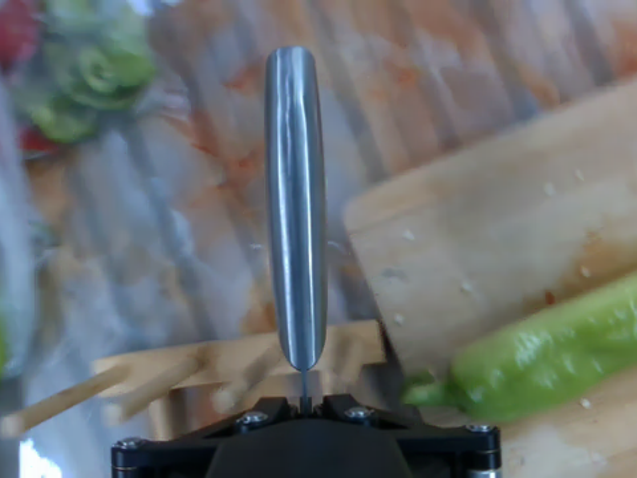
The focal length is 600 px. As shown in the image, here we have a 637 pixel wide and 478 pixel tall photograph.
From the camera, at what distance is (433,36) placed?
1.033ft

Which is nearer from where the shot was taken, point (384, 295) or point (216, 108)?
point (384, 295)

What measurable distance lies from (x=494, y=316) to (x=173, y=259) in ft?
0.575

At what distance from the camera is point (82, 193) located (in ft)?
1.132

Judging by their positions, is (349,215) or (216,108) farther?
(216,108)

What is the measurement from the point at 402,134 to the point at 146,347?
185mm

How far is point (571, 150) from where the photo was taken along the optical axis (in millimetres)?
289

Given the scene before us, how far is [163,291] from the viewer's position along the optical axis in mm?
338

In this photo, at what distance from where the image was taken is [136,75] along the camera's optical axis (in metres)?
0.317

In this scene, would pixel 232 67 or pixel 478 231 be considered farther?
pixel 232 67

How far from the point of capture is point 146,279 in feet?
1.114

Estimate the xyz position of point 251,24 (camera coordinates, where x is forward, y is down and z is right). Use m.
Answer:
(0.329, -0.117, -0.037)

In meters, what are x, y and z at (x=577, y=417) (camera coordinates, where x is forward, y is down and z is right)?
(0.288, 0.085, 0.124)

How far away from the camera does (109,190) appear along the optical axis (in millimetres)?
343

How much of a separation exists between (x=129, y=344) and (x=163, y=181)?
0.095 meters

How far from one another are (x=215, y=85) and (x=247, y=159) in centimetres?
4.5

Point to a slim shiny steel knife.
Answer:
(296, 199)

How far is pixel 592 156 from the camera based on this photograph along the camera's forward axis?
0.943ft
